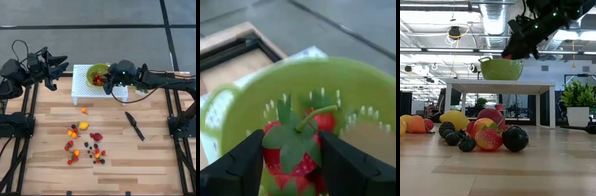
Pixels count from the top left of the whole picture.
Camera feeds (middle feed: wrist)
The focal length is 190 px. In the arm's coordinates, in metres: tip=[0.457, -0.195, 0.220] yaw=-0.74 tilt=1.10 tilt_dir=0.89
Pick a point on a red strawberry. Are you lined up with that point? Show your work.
Red strawberry: pixel (290, 152)
Spot straight below the gripper: (292, 137)
Error right in the image: about -0.002 m
Error up in the image: about -0.013 m
Image right, in the arm's axes = (cos(yaw), sin(yaw)) = (cos(-0.74), sin(-0.74)) = (0.738, -0.674)
Image up, in the arm's axes = (-sin(yaw), cos(yaw)) = (0.674, 0.738)
Move = error right * image right + error up * image up = -0.002 * (0.738, -0.674) + (-0.013) * (0.674, 0.738) = (-0.010, -0.008) m
New position = tip + move = (0.457, -0.195) + (-0.010, -0.008) = (0.447, -0.203) m
Length of the move = sqrt((-0.010)^2 + (-0.008)^2) = 0.013 m
Lined up (within 0.02 m)? 0.013 < 0.02, so yes
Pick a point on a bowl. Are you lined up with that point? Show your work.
Bowl: pixel (378, 110)
Spot straight below the gripper: (292, 137)
Error right in the image: about 0.077 m
Error up in the image: about 0.049 m
Image right, in the arm's axes = (cos(yaw), sin(yaw)) = (cos(-0.74), sin(-0.74)) = (0.738, -0.674)
Image up, in the arm's axes = (-sin(yaw), cos(yaw)) = (0.674, 0.738)
Move = error right * image right + error up * image up = 0.077 * (0.738, -0.674) + 0.049 * (0.674, 0.738) = (0.090, -0.016) m
New position = tip + move = (0.457, -0.195) + (0.090, -0.016) = (0.547, -0.211) m
Length of the move = sqrt(0.090^2 + (-0.016)^2) = 0.091 m
Lined up (within 0.02 m)? 0.091 >= 0.02, so no
